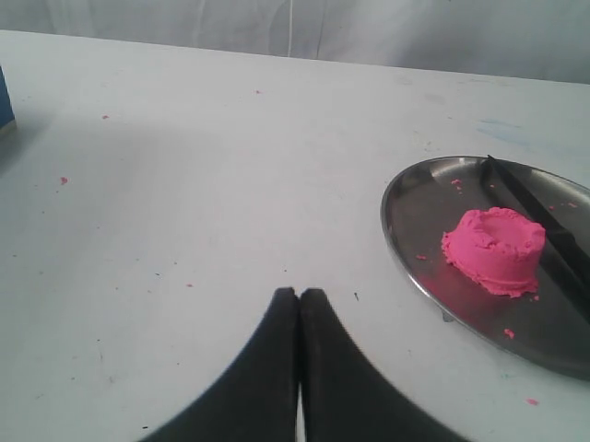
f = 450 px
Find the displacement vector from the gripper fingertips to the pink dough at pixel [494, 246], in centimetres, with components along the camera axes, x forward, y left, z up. [21.7, -14.6, -0.2]
